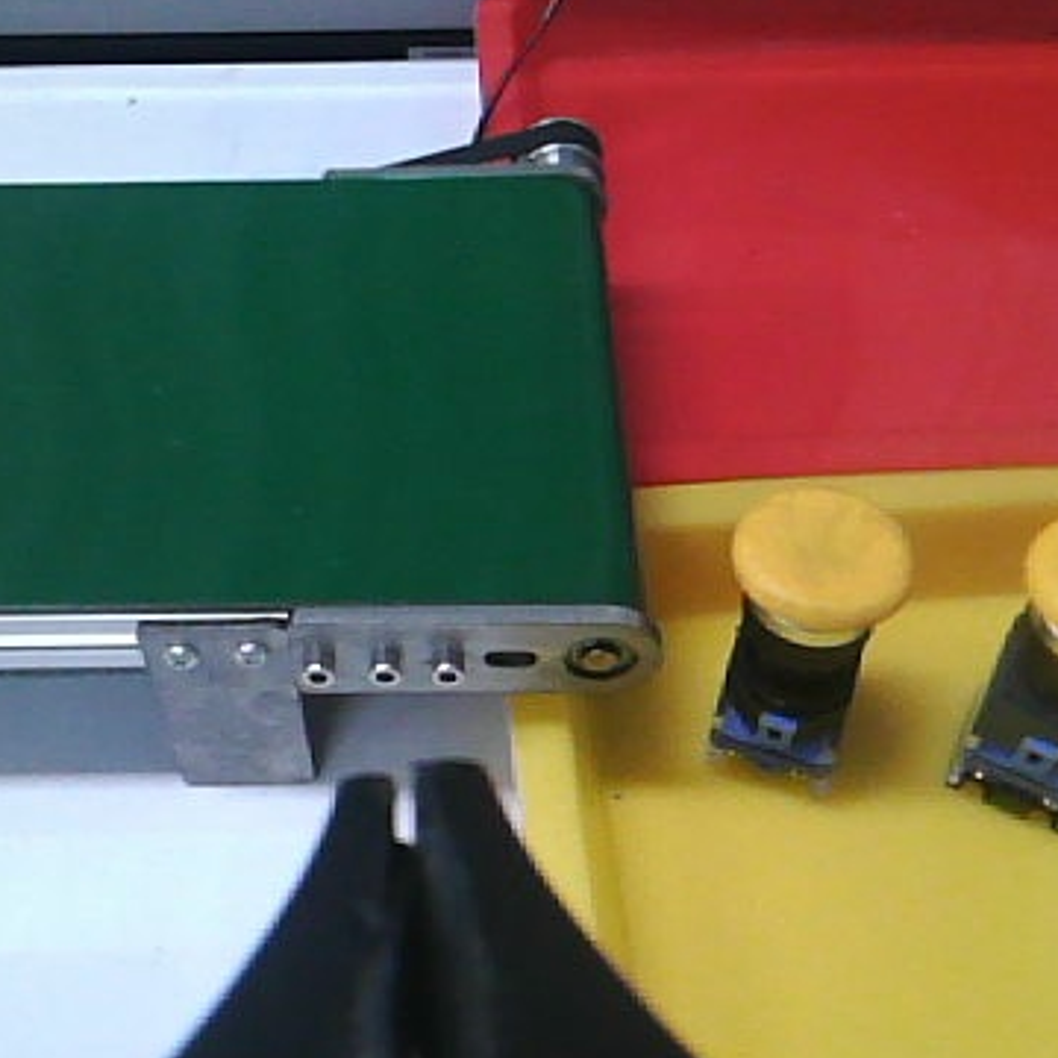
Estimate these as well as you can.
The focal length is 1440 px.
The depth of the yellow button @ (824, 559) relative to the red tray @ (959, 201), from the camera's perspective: closer.
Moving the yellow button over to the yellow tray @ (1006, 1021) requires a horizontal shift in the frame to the right.
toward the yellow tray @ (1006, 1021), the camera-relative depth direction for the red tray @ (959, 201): closer
